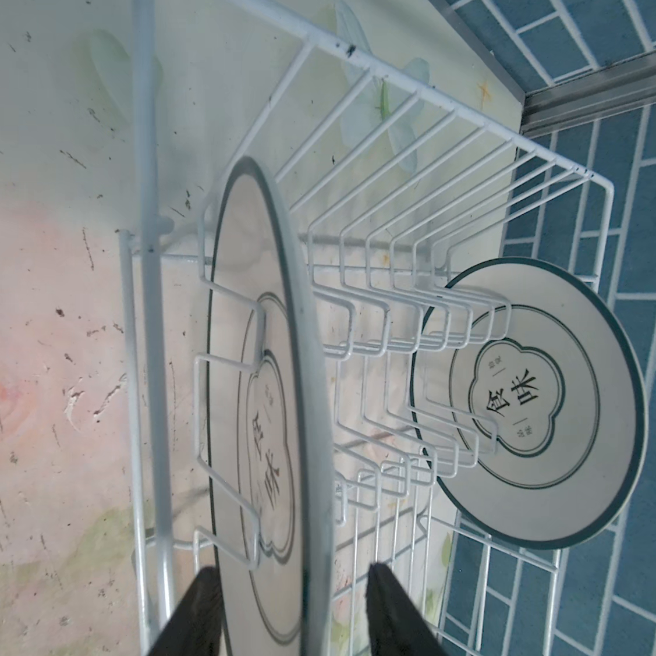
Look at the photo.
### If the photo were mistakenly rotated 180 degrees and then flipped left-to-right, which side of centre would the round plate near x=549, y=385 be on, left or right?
right

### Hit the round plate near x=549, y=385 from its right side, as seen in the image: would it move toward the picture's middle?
yes

